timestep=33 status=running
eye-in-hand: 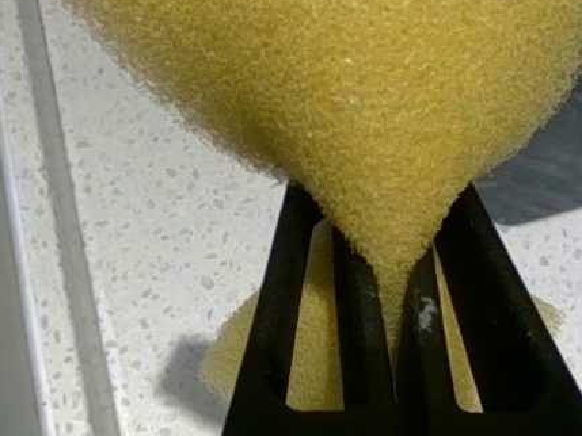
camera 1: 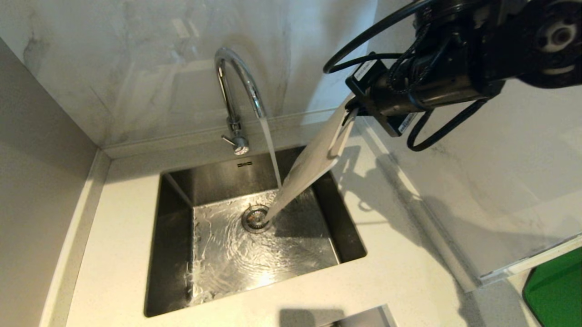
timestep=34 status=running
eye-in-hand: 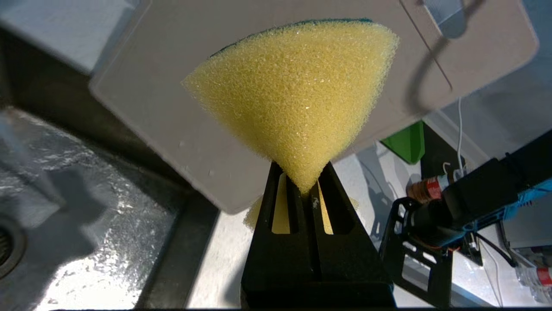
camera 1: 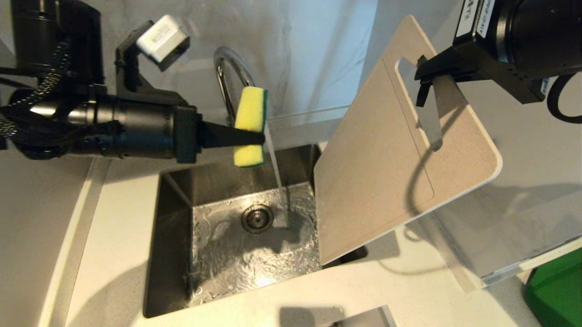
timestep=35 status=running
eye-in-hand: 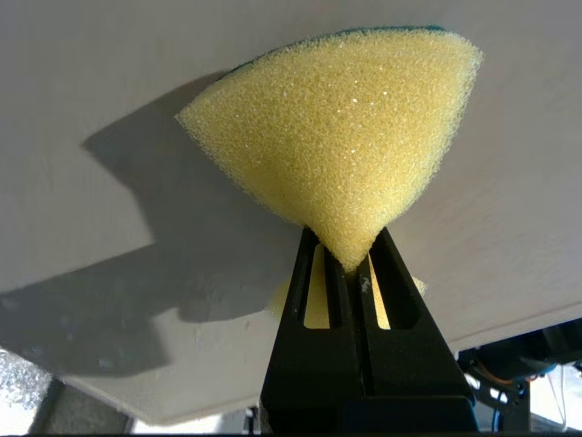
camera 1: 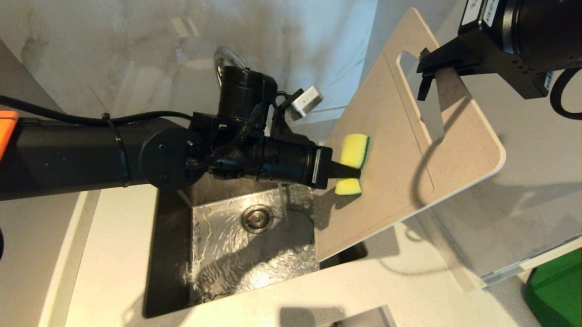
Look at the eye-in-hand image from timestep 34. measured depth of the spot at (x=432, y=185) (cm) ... 77.5
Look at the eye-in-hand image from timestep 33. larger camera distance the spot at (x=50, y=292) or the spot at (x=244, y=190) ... spot at (x=244, y=190)
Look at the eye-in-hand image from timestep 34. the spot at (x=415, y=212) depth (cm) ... 60.7
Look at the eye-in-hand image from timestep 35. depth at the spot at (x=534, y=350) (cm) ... 44.5
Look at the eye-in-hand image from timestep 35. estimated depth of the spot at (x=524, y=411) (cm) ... 52.2
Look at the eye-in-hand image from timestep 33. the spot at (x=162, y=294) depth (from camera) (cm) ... 35.7
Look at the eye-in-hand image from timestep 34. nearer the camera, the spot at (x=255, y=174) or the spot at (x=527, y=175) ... spot at (x=255, y=174)
